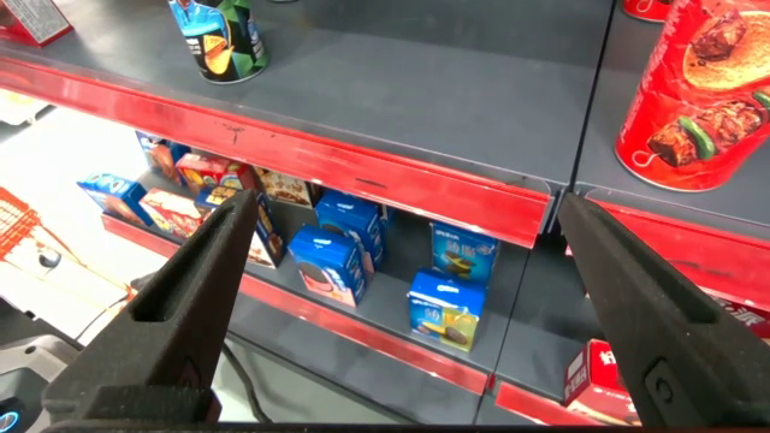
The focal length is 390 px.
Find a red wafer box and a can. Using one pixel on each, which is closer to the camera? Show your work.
Red wafer box: at (33, 22), depth ≈ 44.6 cm
Can: at (214, 22), depth ≈ 32.7 cm
Comparison: 32.7 < 44.6
Closer: can
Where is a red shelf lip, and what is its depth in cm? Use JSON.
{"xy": [442, 367], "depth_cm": 62.0}
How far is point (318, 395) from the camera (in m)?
1.020
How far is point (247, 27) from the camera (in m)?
0.346
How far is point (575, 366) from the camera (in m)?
0.528
